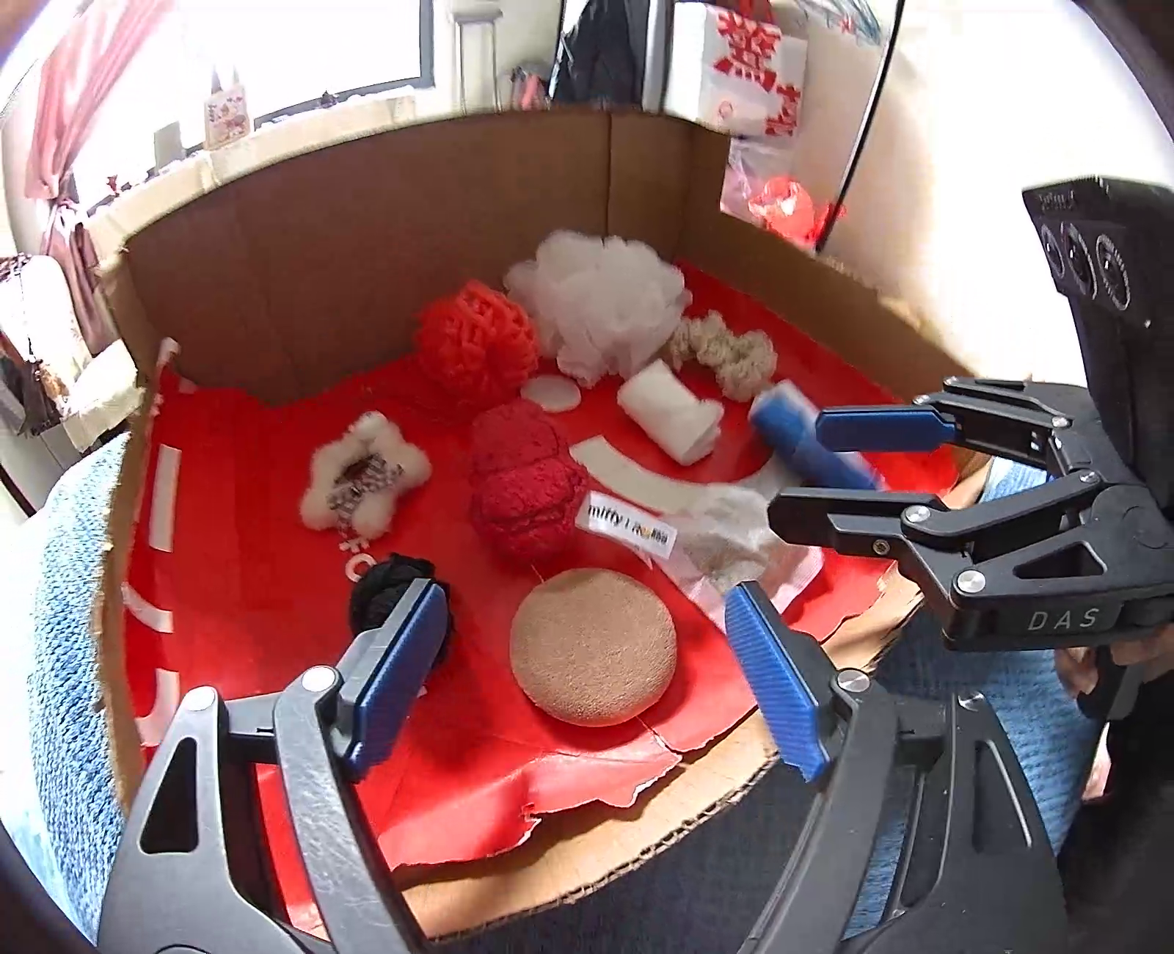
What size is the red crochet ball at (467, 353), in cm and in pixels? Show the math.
Actual span ≈ 5.1 cm
Endpoints: (439, 383), (516, 304)
Apparent span = sqrt((516 - 439)^2 + (383 - 304)^2) = 110 px
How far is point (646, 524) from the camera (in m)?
0.152
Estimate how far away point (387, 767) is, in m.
0.110
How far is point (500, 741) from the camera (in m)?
0.121
